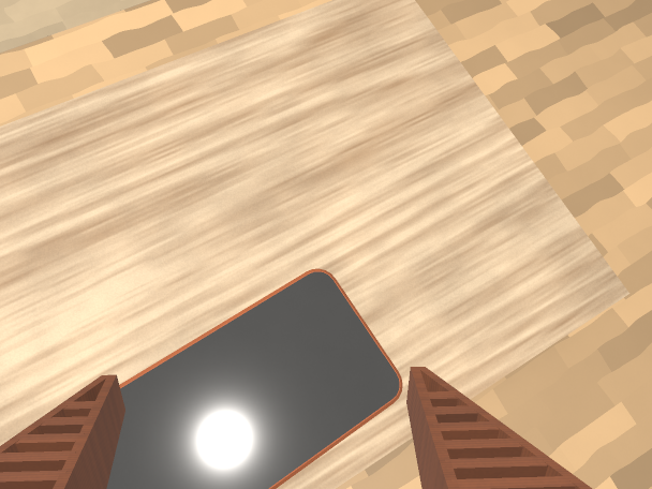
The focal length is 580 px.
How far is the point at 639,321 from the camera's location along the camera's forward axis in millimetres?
317

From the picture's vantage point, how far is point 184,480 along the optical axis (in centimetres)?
24.6

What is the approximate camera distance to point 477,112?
34.2cm

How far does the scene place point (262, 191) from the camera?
0.996ft

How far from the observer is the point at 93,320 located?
26.8 centimetres

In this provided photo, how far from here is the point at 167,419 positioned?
0.828ft

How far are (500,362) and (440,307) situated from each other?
0.04 meters

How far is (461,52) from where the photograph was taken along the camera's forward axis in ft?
1.17

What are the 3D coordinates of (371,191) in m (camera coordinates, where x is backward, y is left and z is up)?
(-0.314, -0.024, 0.029)

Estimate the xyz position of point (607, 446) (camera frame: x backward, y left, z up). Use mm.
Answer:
(-292, -138, -99)

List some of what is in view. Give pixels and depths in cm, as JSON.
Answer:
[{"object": "phone", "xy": [247, 406], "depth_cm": 26.0}]

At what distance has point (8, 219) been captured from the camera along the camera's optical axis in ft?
0.91

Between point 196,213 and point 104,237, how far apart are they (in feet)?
0.15
